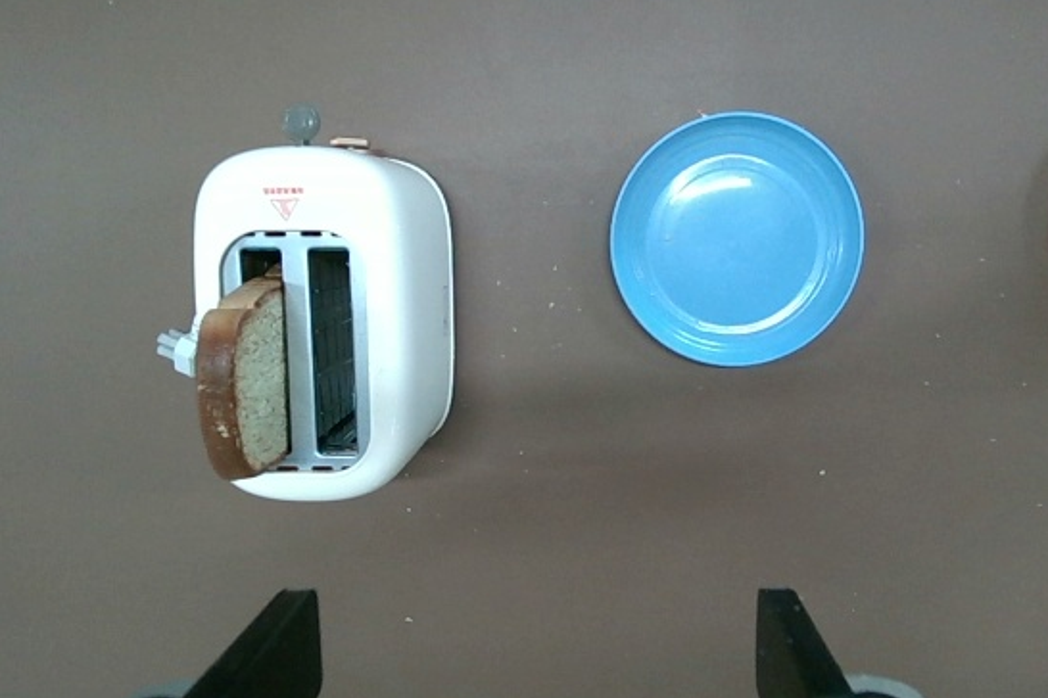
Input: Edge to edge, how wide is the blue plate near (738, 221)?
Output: 197 mm.
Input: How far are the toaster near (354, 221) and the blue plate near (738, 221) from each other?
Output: 302 mm.
